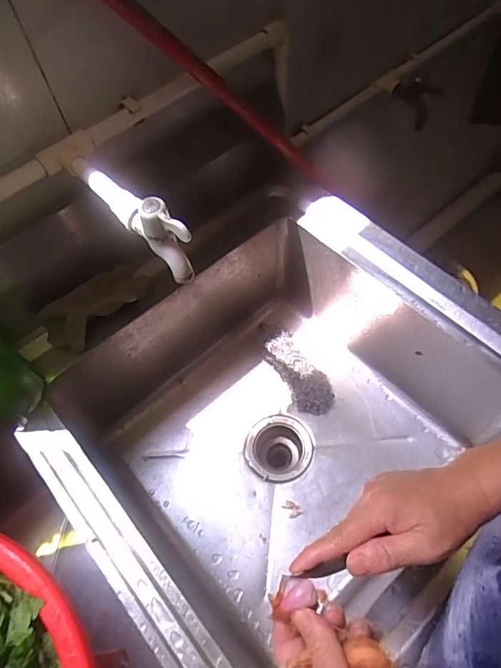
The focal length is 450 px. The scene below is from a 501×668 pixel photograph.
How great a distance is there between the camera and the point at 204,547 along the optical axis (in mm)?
711

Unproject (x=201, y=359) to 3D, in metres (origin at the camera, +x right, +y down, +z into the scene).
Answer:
(-0.097, 0.050, 0.890)

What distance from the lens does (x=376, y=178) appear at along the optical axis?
1637 mm

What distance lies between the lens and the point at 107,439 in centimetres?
78.6

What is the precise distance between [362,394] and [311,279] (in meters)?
0.234

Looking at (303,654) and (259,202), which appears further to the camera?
(259,202)

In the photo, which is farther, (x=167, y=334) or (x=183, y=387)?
(x=183, y=387)

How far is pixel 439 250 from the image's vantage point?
6.350ft

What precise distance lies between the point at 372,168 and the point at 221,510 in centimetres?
130.1

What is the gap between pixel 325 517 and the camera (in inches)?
28.43

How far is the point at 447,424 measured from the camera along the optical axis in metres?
0.782

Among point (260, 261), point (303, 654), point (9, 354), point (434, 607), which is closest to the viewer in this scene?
point (303, 654)

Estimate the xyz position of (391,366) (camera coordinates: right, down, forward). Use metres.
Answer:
(0.248, 0.057, 0.789)

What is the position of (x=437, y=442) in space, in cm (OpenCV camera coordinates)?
(32.1, 18.6, 77.2)

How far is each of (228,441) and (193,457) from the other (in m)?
0.067

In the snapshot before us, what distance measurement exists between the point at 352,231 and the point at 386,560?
0.499 m

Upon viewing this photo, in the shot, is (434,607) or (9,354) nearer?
(434,607)

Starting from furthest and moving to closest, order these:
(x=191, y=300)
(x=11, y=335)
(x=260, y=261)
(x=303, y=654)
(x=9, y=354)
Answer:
1. (x=260, y=261)
2. (x=191, y=300)
3. (x=11, y=335)
4. (x=9, y=354)
5. (x=303, y=654)

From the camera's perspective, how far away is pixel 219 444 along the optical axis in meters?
0.815

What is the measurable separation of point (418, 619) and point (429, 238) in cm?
171.3

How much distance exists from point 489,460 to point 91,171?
47.4 cm

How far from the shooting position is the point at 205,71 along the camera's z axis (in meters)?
0.546

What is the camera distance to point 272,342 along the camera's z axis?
2.812 feet
